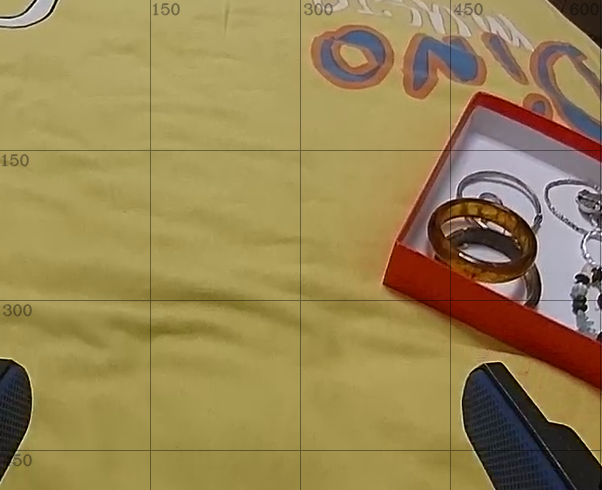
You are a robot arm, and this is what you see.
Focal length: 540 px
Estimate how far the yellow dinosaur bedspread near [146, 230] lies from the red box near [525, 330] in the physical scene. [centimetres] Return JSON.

{"value_cm": 23.5}

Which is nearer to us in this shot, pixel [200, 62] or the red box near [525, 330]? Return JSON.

{"value": "red box near [525, 330]"}

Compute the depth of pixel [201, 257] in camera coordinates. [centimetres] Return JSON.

{"value_cm": 31.6}

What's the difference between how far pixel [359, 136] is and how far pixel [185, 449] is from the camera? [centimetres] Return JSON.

{"value_cm": 17.8}

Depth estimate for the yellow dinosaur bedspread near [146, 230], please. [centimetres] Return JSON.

{"value_cm": 32.4}

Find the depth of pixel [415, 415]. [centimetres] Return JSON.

{"value_cm": 26.3}

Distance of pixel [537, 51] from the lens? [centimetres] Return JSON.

{"value_cm": 58.1}

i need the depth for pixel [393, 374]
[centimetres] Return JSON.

{"value_cm": 28.3}

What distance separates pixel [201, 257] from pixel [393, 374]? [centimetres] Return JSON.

{"value_cm": 13.0}

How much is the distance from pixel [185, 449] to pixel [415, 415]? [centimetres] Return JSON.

{"value_cm": 11.5}

